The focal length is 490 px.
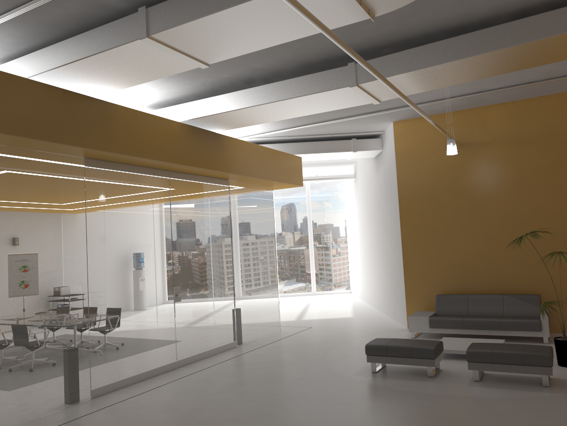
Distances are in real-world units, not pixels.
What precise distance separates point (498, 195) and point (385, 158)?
2.85m

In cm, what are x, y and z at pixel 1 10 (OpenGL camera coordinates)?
(-292, 210, -510)

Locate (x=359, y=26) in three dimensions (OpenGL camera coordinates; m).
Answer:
(0.92, 2.26, -5.95)

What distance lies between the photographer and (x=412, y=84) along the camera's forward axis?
6.76 m

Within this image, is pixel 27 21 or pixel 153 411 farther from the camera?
pixel 153 411

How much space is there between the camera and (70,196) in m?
6.58

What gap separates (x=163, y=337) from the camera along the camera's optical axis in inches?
310

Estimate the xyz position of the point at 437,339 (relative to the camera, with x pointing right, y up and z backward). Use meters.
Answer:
(2.90, -2.38, -9.27)

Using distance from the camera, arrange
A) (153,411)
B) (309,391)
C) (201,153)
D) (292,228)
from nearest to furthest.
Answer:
(153,411)
(309,391)
(201,153)
(292,228)

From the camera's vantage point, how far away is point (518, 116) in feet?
31.5

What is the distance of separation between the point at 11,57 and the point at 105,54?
5.83 ft

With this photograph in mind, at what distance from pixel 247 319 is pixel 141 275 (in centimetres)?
307

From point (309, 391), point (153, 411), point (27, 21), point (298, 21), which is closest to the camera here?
point (298, 21)

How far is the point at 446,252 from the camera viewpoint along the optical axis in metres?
10.2

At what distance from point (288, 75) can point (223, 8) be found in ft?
9.98

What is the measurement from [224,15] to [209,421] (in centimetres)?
429

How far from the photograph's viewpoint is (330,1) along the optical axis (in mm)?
4502

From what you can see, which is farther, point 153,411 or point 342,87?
point 342,87

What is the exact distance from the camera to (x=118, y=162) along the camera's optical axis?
7.31m

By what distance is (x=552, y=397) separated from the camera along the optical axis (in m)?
5.64

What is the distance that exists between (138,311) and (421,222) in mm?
6091

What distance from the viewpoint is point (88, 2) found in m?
5.04
